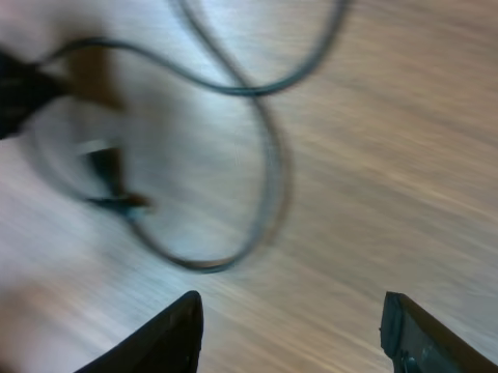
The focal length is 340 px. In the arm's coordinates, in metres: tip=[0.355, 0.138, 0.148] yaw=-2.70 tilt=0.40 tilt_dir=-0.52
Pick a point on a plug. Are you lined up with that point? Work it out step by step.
Plug: at (11, 89)
Going straight down, the gripper lands at: (349, 211)
Offset right in the image ≈ -0.234 m
Offset up in the image ≈ 0.087 m
Image right, in the arm's axes = (cos(yaw), sin(yaw)) = (cos(-2.70), sin(-2.70)) = (-0.904, -0.427)
Image up, in the arm's axes = (-sin(yaw), cos(yaw)) = (0.427, -0.904)
Move = offset right × image right + offset up × image up = -0.234 × (-0.904, -0.427) + 0.087 × (0.427, -0.904) = (0.249, 0.021) m
Target = tip + move = (0.355, 0.138) + (0.249, 0.021) = (0.604, 0.159) m
Length of the move = √(0.249² + 0.021²) = 0.250 m
Lined up (within 0.02 m)? 0.250 ≥ 0.02, so no
